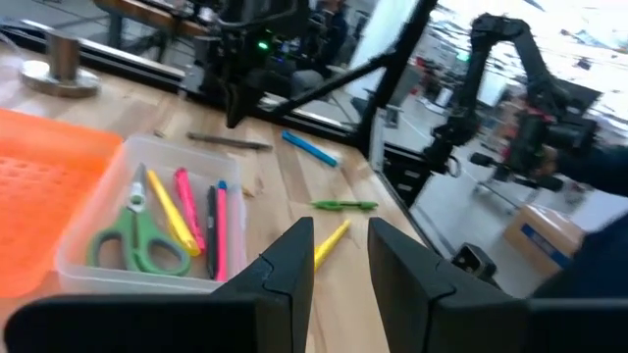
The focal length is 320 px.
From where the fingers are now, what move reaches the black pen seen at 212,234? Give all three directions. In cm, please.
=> 11.6 centimetres to the left / 10.8 centimetres down / 18.7 centimetres forward
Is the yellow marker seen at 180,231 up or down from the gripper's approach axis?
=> Down
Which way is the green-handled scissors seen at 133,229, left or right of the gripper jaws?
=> Left
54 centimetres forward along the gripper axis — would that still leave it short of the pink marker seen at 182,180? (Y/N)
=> N
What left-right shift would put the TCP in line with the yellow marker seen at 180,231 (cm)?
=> 14.1 centimetres to the left
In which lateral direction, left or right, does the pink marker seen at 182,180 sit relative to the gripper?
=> Left
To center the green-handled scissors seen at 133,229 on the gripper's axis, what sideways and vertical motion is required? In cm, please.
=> 17.6 centimetres to the left / 8.5 centimetres down
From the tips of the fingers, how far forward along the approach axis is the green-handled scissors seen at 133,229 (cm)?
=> 15.6 centimetres
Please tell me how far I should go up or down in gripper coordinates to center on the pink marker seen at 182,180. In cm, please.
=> 7.4 centimetres down
